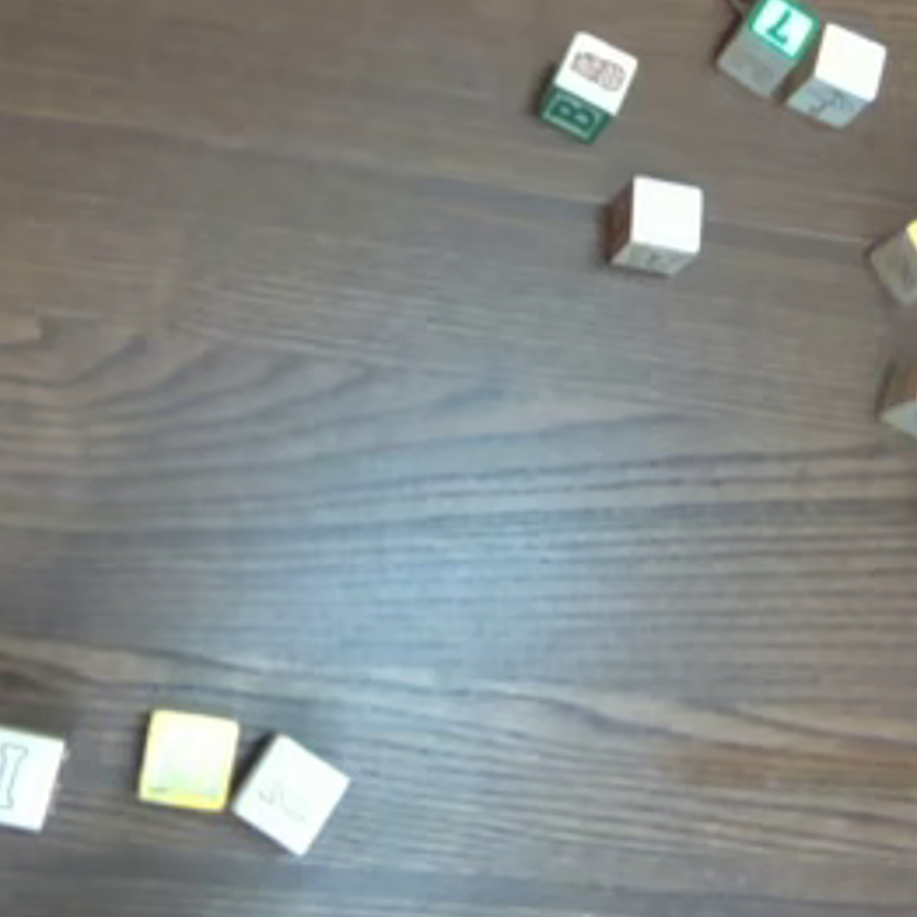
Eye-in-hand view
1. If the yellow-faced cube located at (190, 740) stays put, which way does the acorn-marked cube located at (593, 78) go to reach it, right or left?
left
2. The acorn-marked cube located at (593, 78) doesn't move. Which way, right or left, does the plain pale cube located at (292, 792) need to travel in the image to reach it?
right
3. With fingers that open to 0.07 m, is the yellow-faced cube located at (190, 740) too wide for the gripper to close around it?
No
